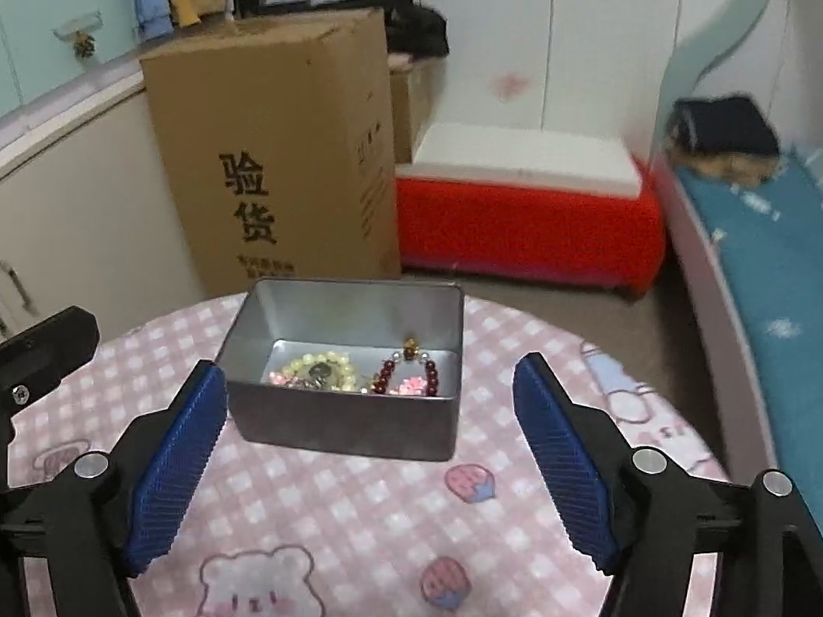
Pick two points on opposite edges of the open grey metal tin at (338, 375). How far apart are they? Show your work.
True size: about 11.7 cm
Opposite edges: (335, 453), (343, 280)
Size in the image = sqrt((343 - 335)^2 + (453 - 280)^2) = 173 px
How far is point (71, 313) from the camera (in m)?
0.125
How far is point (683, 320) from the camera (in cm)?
123.9
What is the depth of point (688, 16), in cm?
108.1
